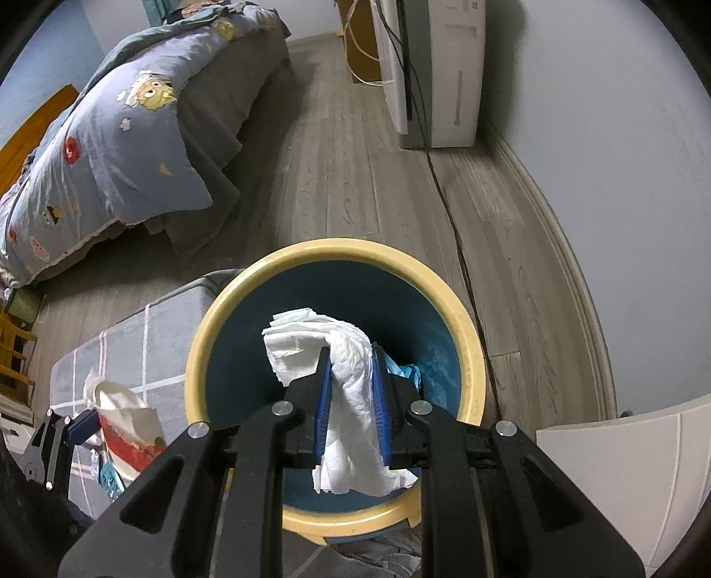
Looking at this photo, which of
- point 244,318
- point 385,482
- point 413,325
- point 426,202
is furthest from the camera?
point 426,202

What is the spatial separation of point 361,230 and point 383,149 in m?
0.322

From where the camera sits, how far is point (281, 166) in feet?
2.488

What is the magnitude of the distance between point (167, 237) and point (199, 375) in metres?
0.709

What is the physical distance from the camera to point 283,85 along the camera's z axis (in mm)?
1166

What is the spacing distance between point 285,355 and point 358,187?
1.991 ft

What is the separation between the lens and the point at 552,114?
345mm

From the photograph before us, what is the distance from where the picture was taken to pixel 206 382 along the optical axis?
221 mm

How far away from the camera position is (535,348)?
0.415 metres

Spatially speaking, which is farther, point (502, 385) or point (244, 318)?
point (502, 385)

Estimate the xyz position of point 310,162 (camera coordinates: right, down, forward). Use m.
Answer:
(-0.124, -0.382, 0.743)

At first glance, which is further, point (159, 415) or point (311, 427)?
point (159, 415)

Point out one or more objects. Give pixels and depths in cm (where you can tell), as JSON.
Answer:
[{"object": "bed", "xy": [129, 120]}, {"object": "white tissue", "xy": [347, 378], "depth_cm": 10.7}, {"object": "white appliance", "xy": [440, 67], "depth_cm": 46.8}]

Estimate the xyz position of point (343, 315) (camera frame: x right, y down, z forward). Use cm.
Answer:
(-1.1, 3.1, 34.6)

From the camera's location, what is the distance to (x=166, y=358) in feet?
0.865

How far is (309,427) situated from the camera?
0.068 metres

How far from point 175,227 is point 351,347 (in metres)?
0.665

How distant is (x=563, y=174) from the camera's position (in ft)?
1.254
